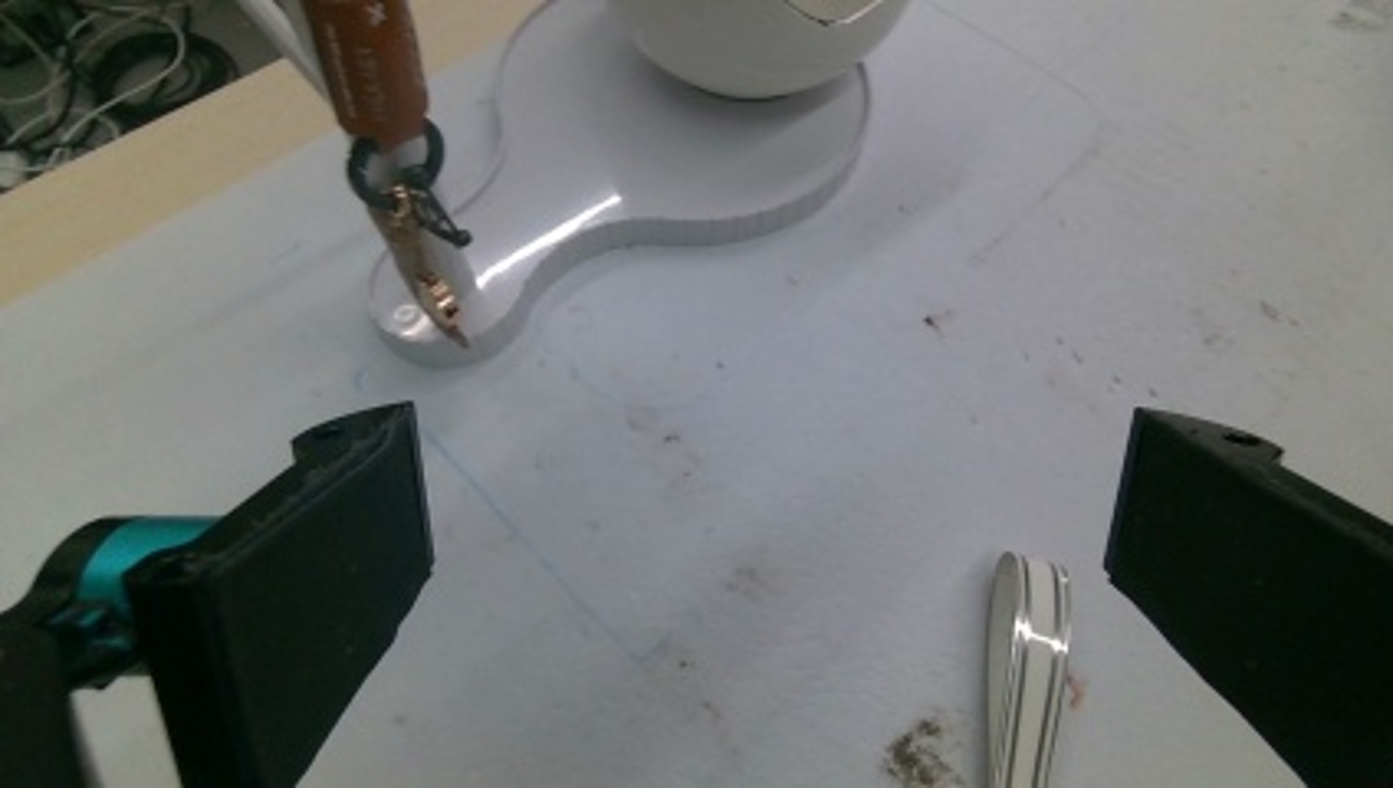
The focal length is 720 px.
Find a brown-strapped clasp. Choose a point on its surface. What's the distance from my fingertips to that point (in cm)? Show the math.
Where the fingertips would meet: at (757, 440), depth ≈ 11.4 cm
Brown-strapped clasp: at (415, 267), depth ≈ 21.4 cm
Ahead = object depth − fingertip depth = 21.4 − 11.4 = 10.0 cm
Right of the fingertips ≈ -9.4 cm
Down from the fingertips ≈ -4.6 cm
Straight-line distance = √(ahead² + right² + down²) = √(10.0² + (-9.4)² + (-4.6)²) = 14.5 cm
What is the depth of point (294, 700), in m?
0.065
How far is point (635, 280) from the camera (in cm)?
28.4
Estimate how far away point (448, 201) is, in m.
0.281
